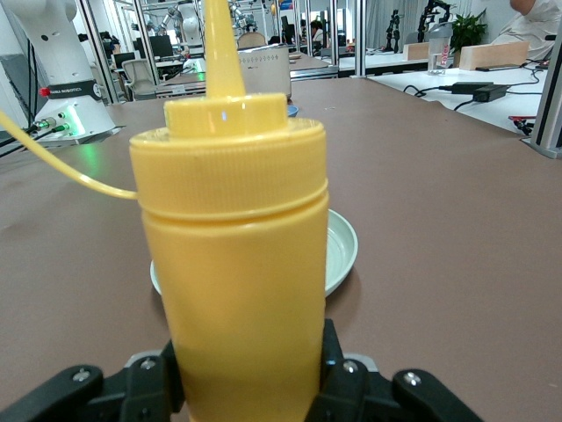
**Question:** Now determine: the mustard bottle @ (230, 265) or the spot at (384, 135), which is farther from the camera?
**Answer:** The spot at (384, 135) is more distant.

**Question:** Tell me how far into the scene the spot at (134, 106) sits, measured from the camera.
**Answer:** 142.0 centimeters, roughly.

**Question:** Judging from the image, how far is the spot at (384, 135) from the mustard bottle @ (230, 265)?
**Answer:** That's roughly 68.2 centimeters.

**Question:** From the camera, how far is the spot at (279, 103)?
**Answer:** I'd say 8.4 centimeters.

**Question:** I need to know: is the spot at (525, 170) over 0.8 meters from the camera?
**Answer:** No

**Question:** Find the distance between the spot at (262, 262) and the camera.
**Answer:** 8.5 centimeters, roughly.

